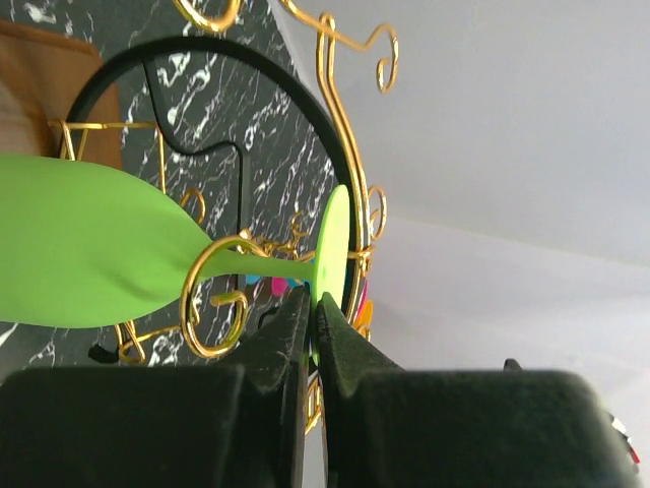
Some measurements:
### Distance of point column 142, row 330 from the lens? No need to be exact.
48 cm

### How far from point column 494, row 189 is point column 346, row 164? No need to be exact.
76 cm

### Is point column 405, row 293 located more distant from the camera compared to point column 96, row 131? (Y/N)
Y

